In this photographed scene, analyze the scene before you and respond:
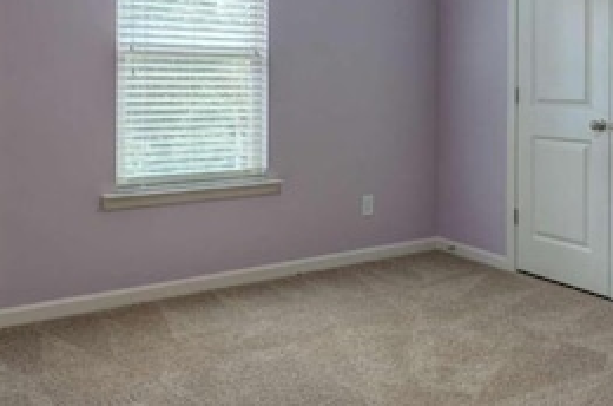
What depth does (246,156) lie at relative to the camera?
13.1 feet

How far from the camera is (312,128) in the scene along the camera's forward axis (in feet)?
13.9

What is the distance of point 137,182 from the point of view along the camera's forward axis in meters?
3.63

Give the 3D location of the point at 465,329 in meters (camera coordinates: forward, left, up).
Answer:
(3.41, -0.78, -0.59)

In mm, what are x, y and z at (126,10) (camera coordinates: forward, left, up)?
(3418, 967, 1034)

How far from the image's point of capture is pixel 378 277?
4.26 metres

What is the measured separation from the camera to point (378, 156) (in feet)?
15.0

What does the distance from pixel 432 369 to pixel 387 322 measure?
56 cm

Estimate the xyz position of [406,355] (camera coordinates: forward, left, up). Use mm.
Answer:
(3104, -442, -646)

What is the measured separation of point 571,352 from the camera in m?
3.16

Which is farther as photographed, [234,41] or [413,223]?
[413,223]

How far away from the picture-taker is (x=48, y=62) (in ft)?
10.7

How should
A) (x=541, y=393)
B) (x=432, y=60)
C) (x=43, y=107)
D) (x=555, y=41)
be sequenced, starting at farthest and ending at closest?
(x=432, y=60) > (x=555, y=41) > (x=43, y=107) > (x=541, y=393)

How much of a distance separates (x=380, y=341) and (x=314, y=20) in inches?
78.9

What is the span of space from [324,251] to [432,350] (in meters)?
1.39

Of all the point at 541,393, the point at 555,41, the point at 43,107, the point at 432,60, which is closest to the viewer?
the point at 541,393

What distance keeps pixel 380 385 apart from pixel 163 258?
1517mm

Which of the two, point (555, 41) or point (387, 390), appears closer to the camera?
point (387, 390)

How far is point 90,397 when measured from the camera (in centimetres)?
269

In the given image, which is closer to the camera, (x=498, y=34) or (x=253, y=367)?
(x=253, y=367)

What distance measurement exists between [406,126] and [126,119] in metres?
2.03

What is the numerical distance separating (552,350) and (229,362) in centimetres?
145

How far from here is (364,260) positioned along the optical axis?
4.57 m
